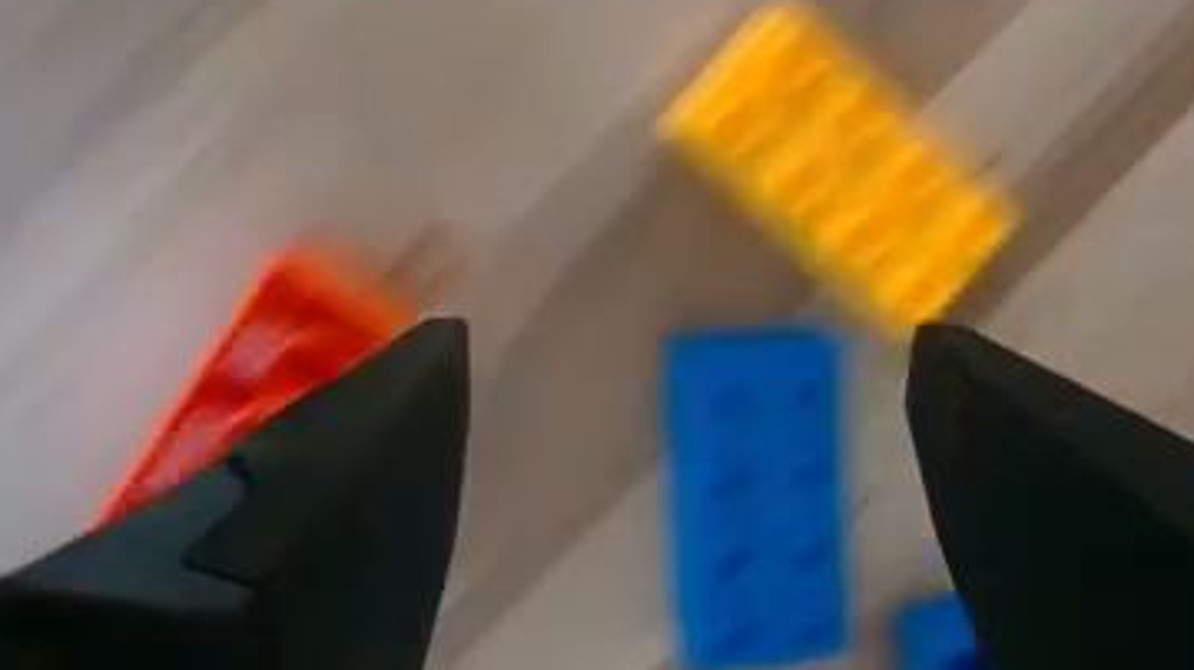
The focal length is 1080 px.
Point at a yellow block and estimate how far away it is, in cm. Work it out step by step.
Position in the image: (837, 203)
Edges: (717, 54), (968, 286)
Apparent size = √((968 − 717)² + (286 − 54)²) = 342 px
Physical size ≈ 6.6 cm
Distance from the camera = focal length × physical size ÷ apparent size = 1080 × 6.6 ÷ 342 = 20.8 cm
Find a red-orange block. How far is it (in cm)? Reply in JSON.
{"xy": [257, 373], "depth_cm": 19.9}
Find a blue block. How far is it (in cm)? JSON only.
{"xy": [754, 495], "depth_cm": 21.3}
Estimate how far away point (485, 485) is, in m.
0.216
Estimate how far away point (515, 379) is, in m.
0.215
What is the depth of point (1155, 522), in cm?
6.7
